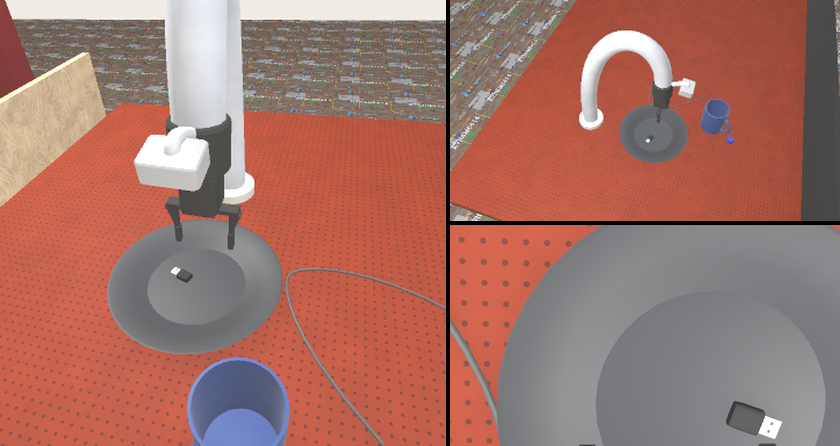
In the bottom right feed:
Query: Estimate, in the real 3D scene, the distance from the point at <612, 311> to the plate at <706, 342>.
Options: 0.121 m | 0.059 m
Result: 0.059 m
Query: What's the distance from my viewpoint to the plate at <706, 342>?
Options: 0.246 m | 1.018 m | 0.500 m
Result: 0.246 m
Query: Tell me the distance from the viewpoint to the USB stick at <752, 420>.
Options: 0.083 m | 0.243 m | 0.142 m
Result: 0.243 m
